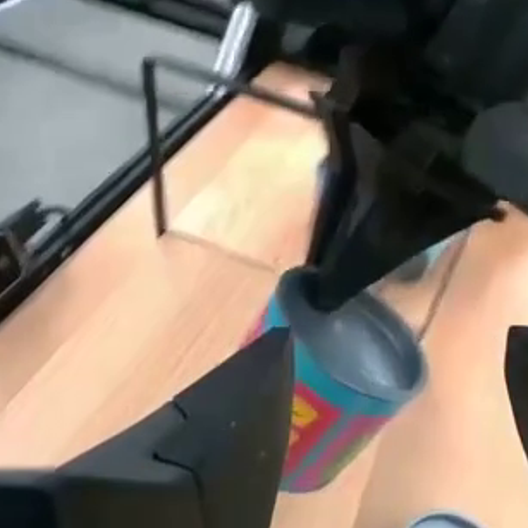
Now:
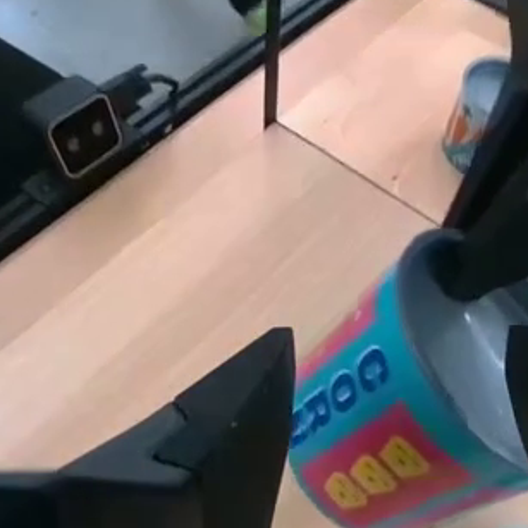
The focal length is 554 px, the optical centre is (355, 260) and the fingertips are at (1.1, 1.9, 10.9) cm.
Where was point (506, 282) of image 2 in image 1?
[352, 294]
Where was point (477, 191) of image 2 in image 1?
[321, 240]
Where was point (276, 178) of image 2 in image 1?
[176, 277]
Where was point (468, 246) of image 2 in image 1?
[322, 275]
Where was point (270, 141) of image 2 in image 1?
[165, 248]
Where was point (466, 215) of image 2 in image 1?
[318, 255]
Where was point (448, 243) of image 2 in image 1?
[308, 275]
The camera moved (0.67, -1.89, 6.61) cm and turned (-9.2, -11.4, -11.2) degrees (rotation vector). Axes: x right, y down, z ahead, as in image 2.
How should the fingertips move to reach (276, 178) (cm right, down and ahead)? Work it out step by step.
Match in image 1: (176, 277)
Lens distortion: small
With the camera's turn undone = (176, 277) rotated by (9.2, 11.4, 11.2) degrees = (299, 165)
Parallax in x = 299 - 276 = 23 px
Pixels from centre = 299 - 355 = -56 px
Depth = (focal length × move right - pixels from centre × move ahead) / parallax = (554 × 0.67 - (-56) × 6.61) / 23 = (371.18 - (-370.16)) / 23 = 741.34 / 23 = 32.2 cm
Right of the camera = (x - centre x) × depth / focal length = (276 - 355) × 32.2 / 554 = -4.6 cm
Down from the camera = (y - centre y) × depth / focal length = (178 - 260) × 32.2 / 554 = -4.8 cm
From the fingertips = (right, down, depth) - fingertips = (-4.6, -4.8, 32.2) - (1.1, 1.9, 10.9) = (-5.7, -6.7, 21.3) cm
If I closed now, would that point be between the fingertips? no
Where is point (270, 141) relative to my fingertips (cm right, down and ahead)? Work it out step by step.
Match in image 1: (165, 248)
Lens distortion: small
With the camera's turn undone = (165, 248) rotated by (9.2, 11.4, 11.2) degrees = (293, 135)
Parallax in x = 293 - 270 = 23 px
Pixels from centre = 293 - 355 = -62 px
Depth = (focal length × move right - pixels from centre × move ahead) / parallax = (554 × 0.67 - (-62) × 6.61) / 23 = (371.18 - (-409.82)) / 23 = 781 / 23 = 34.0 cm
Right of the camera = (x - centre x) × depth / focal length = (270 - 355) × 34.0 / 554 = -5.2 cm
Down from the camera = (y - centre y) × depth / focal length = (141 - 260) × 34.0 / 554 = -7.3 cm
From the fingertips = (right, down, depth) - fingertips = (-5.2, -7.3, 34.0) - (1.1, 1.9, 10.9) = (-6.3, -9.2, 23.1) cm
If I closed now, would that point be between the fingertips? no
